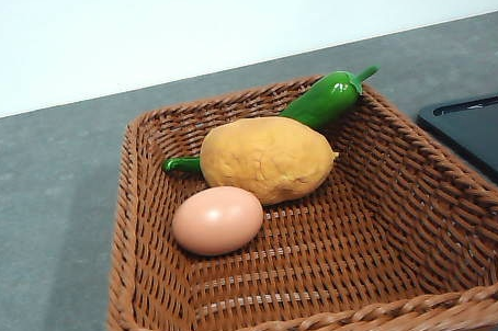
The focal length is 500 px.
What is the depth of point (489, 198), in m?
0.24
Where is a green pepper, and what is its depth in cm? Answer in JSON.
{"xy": [324, 99], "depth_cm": 37.8}
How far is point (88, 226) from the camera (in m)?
0.41
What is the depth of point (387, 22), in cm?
71.1
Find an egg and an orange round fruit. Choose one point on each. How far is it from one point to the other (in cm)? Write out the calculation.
Egg: at (218, 220), depth: about 30.8 cm
Orange round fruit: at (267, 158), depth: about 33.1 cm
Offset in the image plane: about 5.4 cm
Depth offset = 33.1 - 30.8 = 2.3 cm
Total distance = sqrt(offset in the image plane^2 + depth offset^2) = sqrt(5.4^2 + 2.3^2) = 5.9 cm
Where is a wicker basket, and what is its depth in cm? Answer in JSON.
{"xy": [137, 223], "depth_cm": 28.8}
